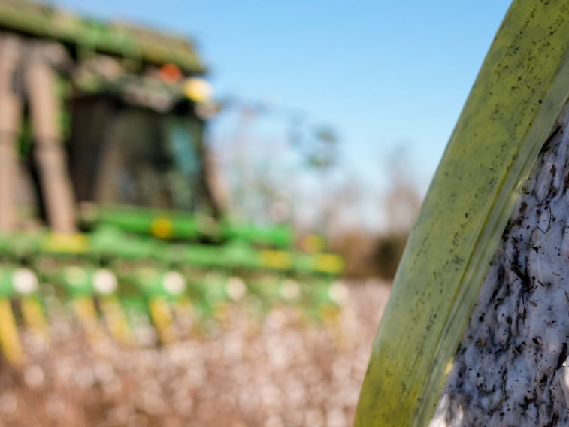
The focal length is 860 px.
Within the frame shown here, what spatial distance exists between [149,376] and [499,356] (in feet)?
15.0

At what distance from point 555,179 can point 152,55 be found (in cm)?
887

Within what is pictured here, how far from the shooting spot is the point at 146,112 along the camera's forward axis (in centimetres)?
850

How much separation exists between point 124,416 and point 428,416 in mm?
4065

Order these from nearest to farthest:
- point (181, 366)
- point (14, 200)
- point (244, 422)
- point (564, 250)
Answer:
point (564, 250)
point (244, 422)
point (181, 366)
point (14, 200)

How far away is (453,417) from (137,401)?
4251 millimetres

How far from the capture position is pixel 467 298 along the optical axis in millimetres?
833

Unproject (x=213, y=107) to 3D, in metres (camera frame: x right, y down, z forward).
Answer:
(-0.69, -1.04, 8.74)

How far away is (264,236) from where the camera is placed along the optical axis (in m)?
9.07

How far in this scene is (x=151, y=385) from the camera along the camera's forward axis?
501cm

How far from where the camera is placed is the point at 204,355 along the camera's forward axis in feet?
18.4

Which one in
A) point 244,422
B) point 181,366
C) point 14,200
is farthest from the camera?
point 14,200

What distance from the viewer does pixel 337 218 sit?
1100 inches

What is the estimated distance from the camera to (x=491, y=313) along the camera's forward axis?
815 millimetres

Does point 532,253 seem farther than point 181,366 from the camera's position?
No

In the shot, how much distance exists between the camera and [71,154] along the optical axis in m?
8.71

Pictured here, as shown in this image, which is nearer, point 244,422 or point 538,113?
point 538,113

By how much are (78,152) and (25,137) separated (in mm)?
569

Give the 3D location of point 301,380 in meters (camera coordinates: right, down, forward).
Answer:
(0.11, 1.02, 5.21)

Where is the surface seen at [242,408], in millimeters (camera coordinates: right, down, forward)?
(-222, 1037, 4554)

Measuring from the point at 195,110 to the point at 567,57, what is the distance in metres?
8.06

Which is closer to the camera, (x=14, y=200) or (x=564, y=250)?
(x=564, y=250)

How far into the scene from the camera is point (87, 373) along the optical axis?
5.12 meters
